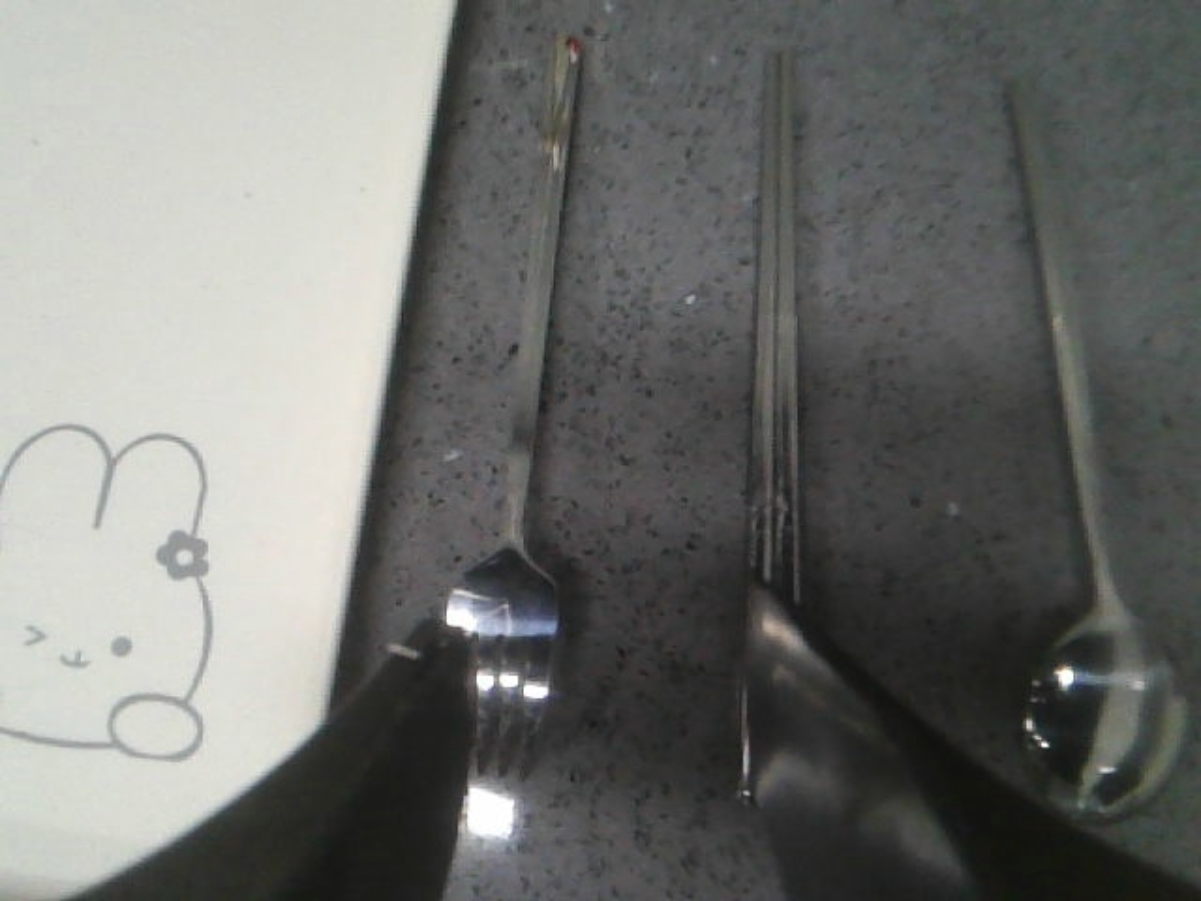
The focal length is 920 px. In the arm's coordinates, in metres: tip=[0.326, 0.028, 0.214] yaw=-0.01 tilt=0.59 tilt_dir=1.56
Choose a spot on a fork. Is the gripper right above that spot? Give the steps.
Fork: at (501, 601)
Where the gripper would land: (619, 667)
Offset right in the picture ≈ -0.025 m
Offset up in the picture ≈ 0.015 m
Picture right, in the arm's axes = (cos(yaw), sin(yaw)) = (cos(-0.01), sin(-0.01)) = (1.000, -0.010)
Picture up, in the arm's axes = (-sin(yaw), cos(yaw)) = (0.010, 1.000)
Move = offset right · picture right + offset up · picture up = -0.025 · (1.000, -0.010) + 0.015 · (0.010, 1.000) = (-0.025, 0.015) m
Goal = tip + move = (0.326, 0.028) + (-0.025, 0.015) = (0.301, 0.043) m
Length of the move = √((-0.025)² + 0.015²) = 0.029 m
Lined up (within 0.02 m)? 0.029 ≥ 0.02, so no
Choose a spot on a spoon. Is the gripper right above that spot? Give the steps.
Spoon: at (1102, 727)
Where the gripper would land: (619, 667)
Offset right in the picture ≈ 0.111 m
Offset up in the picture ≈ -0.016 m
Picture right, in the arm's axes = (cos(yaw), sin(yaw)) = (cos(-0.01), sin(-0.01)) = (1.000, -0.010)
Picture up, in the arm's axes = (-sin(yaw), cos(yaw)) = (0.010, 1.000)
Move = offset right · picture right + offset up · picture up = 0.111 · (1.000, -0.010) + (-0.016) · (0.010, 1.000) = (0.111, -0.017) m
Goal = tip + move = (0.326, 0.028) + (0.111, -0.017) = (0.437, 0.011) m
Length of the move = √(0.111² + (-0.017)²) = 0.112 m
Lined up (within 0.02 m)? 0.112 ≥ 0.02, so no
